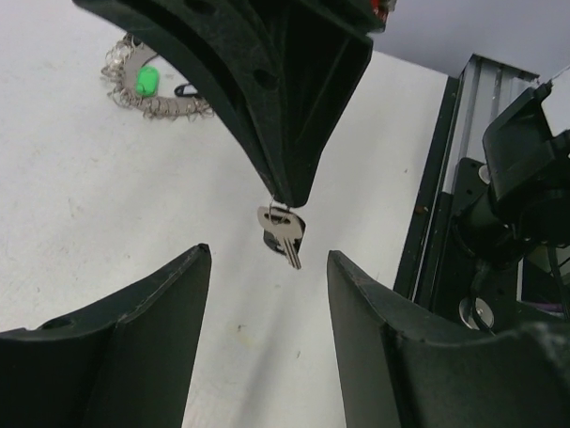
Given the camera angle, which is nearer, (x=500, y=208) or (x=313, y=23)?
(x=313, y=23)

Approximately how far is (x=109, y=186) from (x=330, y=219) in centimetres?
21.4

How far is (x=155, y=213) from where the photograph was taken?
0.340 m

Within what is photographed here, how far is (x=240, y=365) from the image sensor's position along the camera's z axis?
278mm

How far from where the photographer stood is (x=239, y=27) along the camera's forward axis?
93mm

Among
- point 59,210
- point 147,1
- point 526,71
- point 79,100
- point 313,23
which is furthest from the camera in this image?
point 526,71

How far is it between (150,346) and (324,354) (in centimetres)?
22.8

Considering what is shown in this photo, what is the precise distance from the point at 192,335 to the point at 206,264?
0.096 feet

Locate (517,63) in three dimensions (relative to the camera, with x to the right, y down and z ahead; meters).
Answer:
(0.319, -0.205, 0.504)

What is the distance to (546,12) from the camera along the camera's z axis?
449 millimetres

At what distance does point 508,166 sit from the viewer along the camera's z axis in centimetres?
25.3

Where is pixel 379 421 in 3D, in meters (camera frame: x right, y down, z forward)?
(0.019, 0.041, 0.072)

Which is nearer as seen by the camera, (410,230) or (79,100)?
(410,230)

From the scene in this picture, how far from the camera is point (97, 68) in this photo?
0.436 m

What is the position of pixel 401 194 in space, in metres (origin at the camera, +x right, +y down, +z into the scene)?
(0.120, -0.020, 0.382)

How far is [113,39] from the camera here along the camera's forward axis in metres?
0.467

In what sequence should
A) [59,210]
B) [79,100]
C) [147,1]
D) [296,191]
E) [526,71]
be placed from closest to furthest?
[147,1] < [296,191] < [59,210] < [79,100] < [526,71]

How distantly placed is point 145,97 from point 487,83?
442 millimetres

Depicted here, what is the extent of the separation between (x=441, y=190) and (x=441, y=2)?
0.273 metres

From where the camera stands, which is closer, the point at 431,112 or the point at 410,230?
the point at 410,230

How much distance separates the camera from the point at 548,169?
22.5cm

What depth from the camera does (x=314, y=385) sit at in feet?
0.907

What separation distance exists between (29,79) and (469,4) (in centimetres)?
54.5
